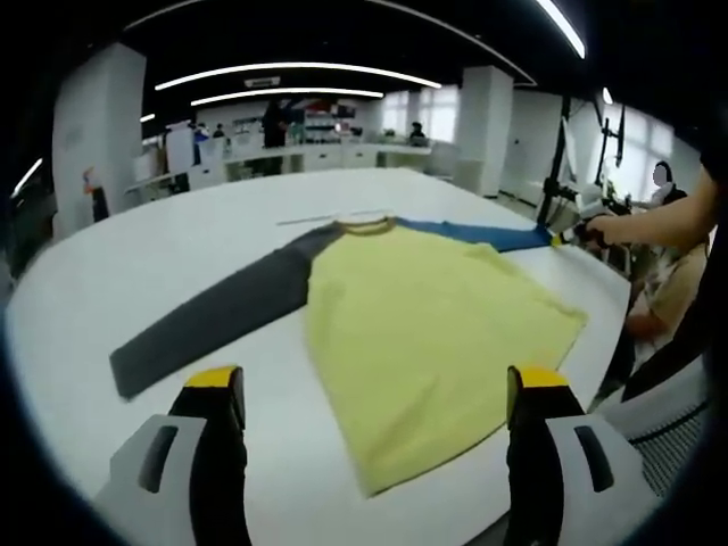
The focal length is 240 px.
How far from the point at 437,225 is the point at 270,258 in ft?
1.157

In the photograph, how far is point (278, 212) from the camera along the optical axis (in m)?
0.551

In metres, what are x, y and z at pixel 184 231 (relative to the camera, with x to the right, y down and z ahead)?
(-0.455, -0.086, 0.447)

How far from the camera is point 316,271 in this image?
330 mm

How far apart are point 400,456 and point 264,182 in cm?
94.3

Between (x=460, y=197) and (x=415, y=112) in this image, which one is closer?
(x=460, y=197)

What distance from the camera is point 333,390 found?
0.621 ft

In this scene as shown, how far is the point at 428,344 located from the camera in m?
0.240

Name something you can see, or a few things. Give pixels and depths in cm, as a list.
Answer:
- yellow-bodied shirt (438, 330): 25.8 cm
- white table (182, 245): 38.9 cm

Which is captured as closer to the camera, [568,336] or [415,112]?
[568,336]

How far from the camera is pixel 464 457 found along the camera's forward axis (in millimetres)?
135

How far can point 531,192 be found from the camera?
13.108 ft

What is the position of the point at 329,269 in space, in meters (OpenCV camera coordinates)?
(-0.062, 0.002, 0.337)

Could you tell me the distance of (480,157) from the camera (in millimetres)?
3816

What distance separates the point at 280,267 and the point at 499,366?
1.036 ft

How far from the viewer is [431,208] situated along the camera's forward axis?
0.641 m

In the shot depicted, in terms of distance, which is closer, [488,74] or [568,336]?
[568,336]

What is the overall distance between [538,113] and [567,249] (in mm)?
4966
